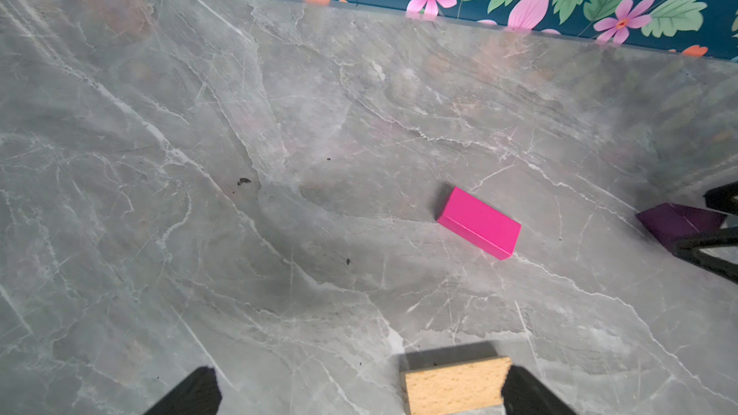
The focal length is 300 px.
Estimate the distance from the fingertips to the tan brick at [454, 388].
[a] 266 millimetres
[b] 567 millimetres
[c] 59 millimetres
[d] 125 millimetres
d
